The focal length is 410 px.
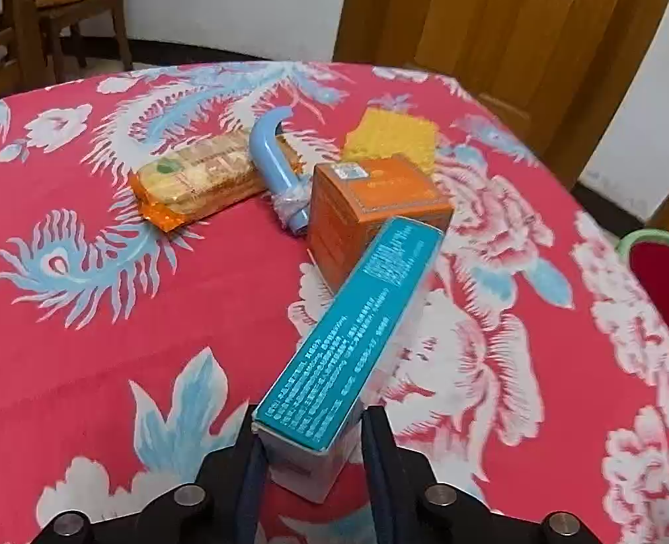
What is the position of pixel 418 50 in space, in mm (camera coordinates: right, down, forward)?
(328, -870, 1407)

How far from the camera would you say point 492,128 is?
359mm

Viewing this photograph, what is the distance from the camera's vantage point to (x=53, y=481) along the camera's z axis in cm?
10.7

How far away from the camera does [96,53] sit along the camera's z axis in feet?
5.175

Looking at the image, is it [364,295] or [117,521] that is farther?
[364,295]

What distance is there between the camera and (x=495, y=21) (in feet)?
3.973

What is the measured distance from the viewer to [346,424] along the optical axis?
0.096m

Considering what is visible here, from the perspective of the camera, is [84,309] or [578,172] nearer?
[84,309]

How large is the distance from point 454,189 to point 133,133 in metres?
0.223

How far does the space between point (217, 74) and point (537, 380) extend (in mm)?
345

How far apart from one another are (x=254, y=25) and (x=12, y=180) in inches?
57.77

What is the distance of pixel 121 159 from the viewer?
0.750 ft

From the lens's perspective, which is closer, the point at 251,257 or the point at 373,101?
the point at 251,257

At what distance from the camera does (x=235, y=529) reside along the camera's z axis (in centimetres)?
6.5

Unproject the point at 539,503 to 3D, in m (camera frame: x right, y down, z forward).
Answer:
(0.087, 0.094, 0.135)

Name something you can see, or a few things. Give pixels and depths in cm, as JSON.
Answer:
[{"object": "yellow sponge", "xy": [395, 137], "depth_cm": 26.8}, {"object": "biscuit pack", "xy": [203, 180], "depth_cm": 19.3}, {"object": "orange box", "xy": [375, 203], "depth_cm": 15.2}, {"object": "red flowered tablecloth", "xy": [65, 336], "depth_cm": 14.6}]

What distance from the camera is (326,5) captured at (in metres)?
1.227

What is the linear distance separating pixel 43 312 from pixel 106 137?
0.489ft
